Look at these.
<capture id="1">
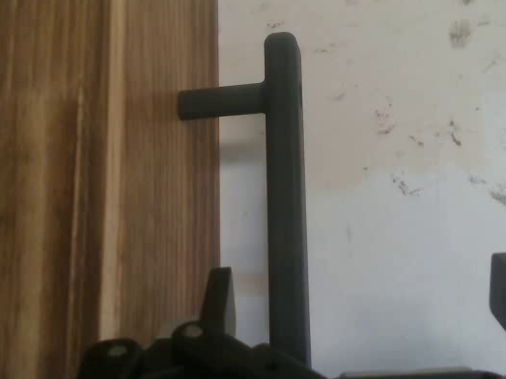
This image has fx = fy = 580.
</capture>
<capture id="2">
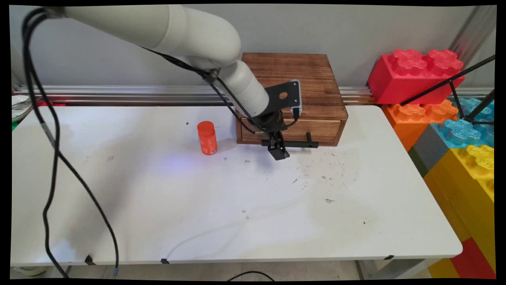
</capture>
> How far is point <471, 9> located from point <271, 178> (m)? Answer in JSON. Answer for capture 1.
{"value_m": 0.148}
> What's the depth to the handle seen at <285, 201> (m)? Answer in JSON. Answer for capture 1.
{"value_m": 0.247}
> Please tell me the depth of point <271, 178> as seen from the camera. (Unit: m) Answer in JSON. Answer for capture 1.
{"value_m": 0.249}
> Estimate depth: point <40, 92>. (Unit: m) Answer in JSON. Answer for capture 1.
{"value_m": 0.199}
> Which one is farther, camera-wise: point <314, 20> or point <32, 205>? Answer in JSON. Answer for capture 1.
{"value": "point <314, 20>"}
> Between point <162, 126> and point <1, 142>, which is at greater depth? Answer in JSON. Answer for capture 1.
{"value": "point <162, 126>"}
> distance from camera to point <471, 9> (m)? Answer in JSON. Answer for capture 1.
{"value_m": 0.303}
